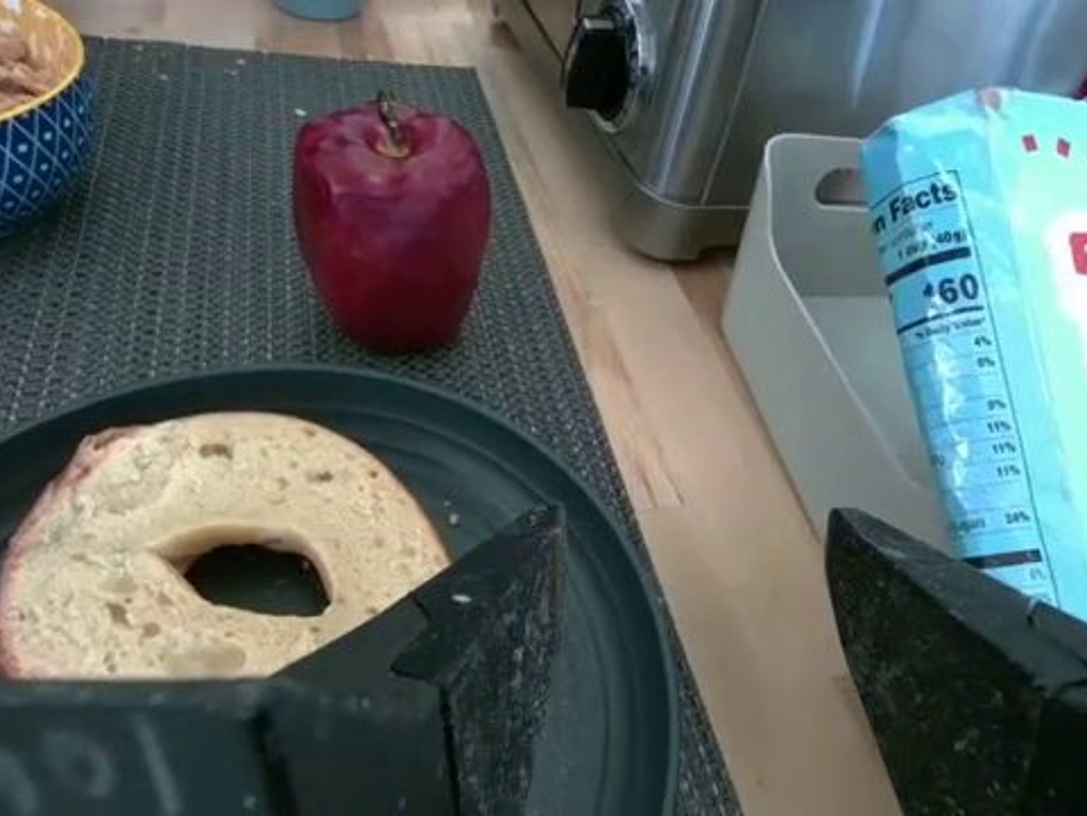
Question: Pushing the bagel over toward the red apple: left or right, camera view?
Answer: right

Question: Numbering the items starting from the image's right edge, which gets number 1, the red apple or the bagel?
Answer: the red apple

